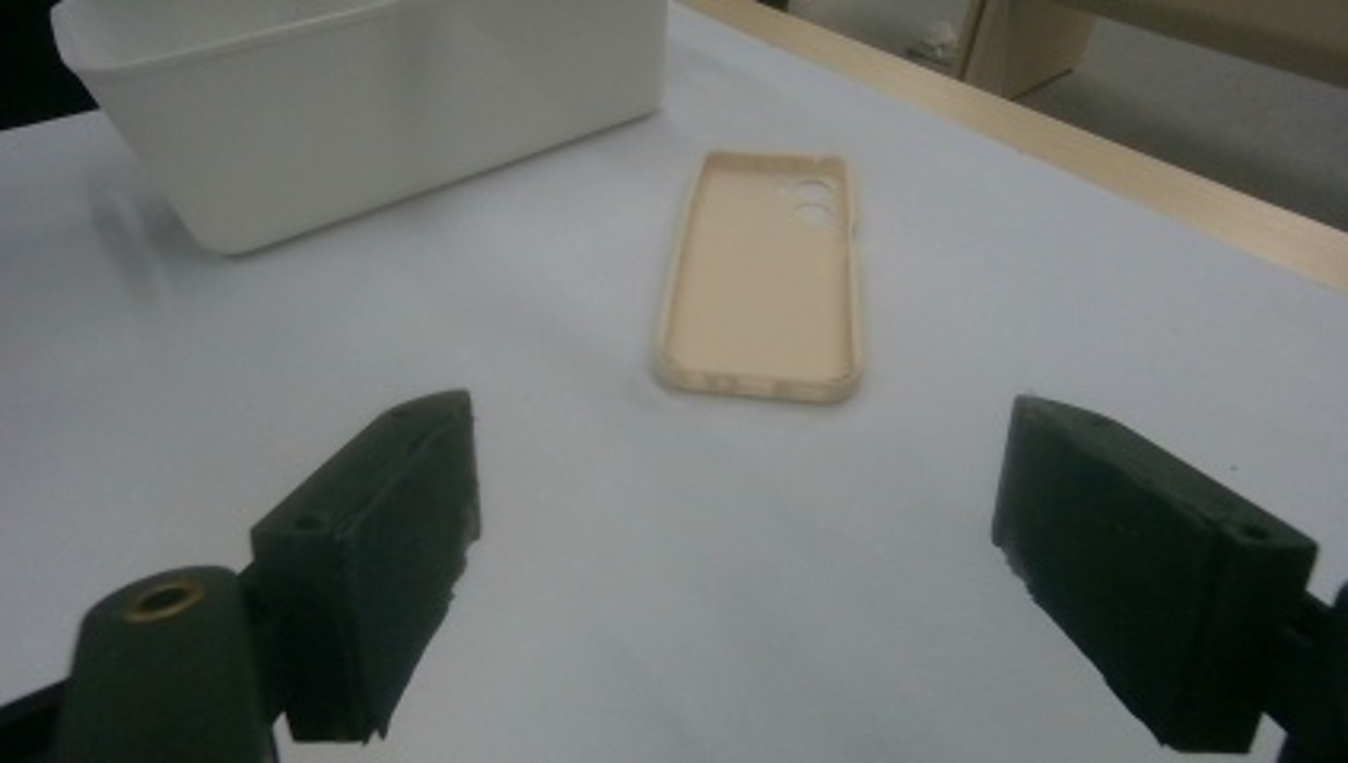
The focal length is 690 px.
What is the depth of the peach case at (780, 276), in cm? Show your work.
Real span: about 8.4 cm
Opposite edges: (668, 272), (856, 280)
Apparent span = sqrt((856 - 668)^2 + (280 - 272)^2) = 188 px
Depth = focal length * real span / apparent span = 690 * 8.4 / 188 = 30.8 cm
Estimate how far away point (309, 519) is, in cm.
6.6
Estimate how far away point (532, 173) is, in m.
0.378
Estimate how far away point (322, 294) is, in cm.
31.1
